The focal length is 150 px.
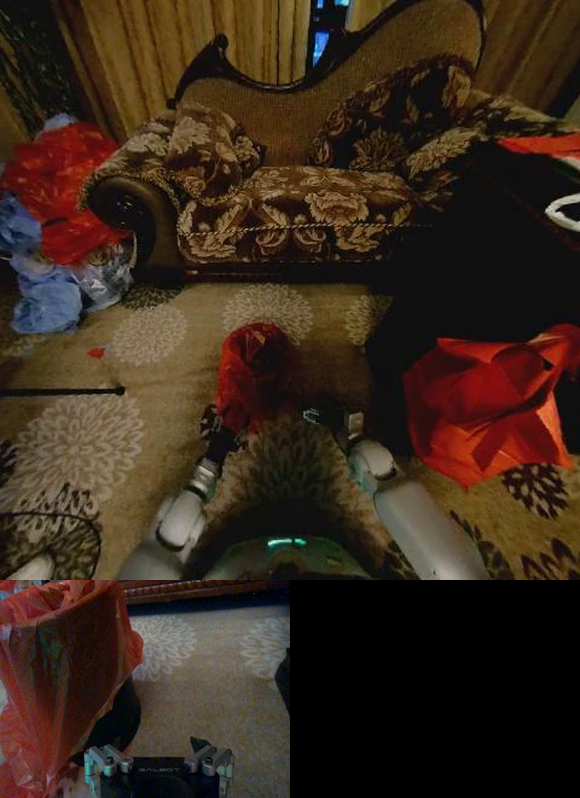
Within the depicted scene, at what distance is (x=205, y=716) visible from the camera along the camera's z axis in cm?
38.7

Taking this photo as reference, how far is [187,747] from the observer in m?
0.346

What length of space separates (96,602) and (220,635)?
1.765ft

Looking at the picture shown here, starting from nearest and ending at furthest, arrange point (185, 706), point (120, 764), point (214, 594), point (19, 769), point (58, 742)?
1. point (120, 764)
2. point (58, 742)
3. point (19, 769)
4. point (185, 706)
5. point (214, 594)

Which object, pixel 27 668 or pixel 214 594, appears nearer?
pixel 27 668

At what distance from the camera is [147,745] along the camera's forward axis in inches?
14.47

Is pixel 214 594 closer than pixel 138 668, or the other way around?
pixel 138 668

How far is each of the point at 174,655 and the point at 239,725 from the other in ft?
0.980

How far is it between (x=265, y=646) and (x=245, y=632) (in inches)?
3.67

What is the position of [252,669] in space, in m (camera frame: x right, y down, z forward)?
(0.332, -0.052, 0.456)

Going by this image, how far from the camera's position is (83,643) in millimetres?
233

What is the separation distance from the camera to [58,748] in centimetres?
26.3

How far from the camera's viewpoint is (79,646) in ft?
0.755

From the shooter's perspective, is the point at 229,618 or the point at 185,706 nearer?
the point at 185,706

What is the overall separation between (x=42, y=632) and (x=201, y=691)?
39.5cm

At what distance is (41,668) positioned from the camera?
0.219m

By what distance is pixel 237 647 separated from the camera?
0.537m

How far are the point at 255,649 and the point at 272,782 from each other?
0.360 metres

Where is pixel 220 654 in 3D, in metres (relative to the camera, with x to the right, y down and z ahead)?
(0.267, -0.099, 0.528)

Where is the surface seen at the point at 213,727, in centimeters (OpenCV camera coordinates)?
(16.7, 6.6, 36.5)

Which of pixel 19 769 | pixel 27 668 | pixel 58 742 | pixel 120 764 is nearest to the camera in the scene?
pixel 120 764

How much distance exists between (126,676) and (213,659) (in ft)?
1.186

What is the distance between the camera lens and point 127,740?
0.375m
